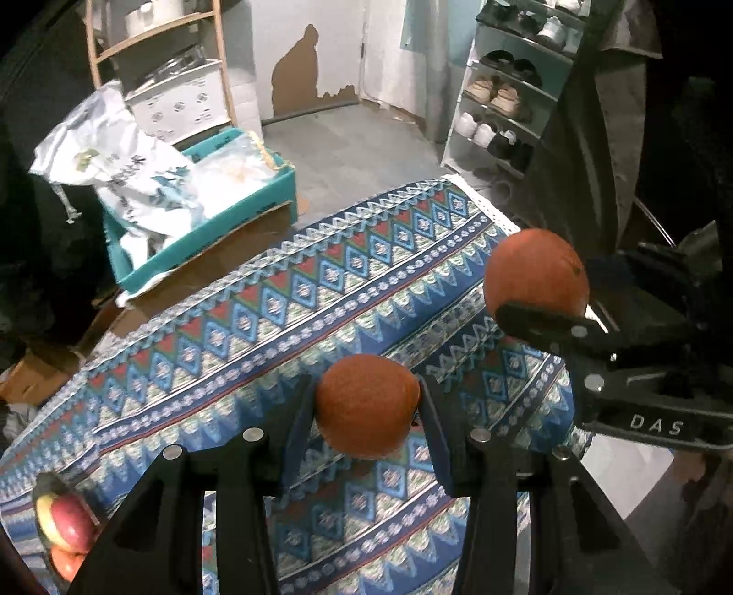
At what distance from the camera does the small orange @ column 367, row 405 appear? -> 98 millimeters
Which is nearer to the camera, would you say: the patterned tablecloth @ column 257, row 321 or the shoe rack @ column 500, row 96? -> the patterned tablecloth
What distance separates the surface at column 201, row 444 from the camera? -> 210 millimeters
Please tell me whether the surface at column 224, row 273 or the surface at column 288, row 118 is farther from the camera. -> the surface at column 288, row 118
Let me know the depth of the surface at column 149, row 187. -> 324 millimeters
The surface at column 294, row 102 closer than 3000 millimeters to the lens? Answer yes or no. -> yes
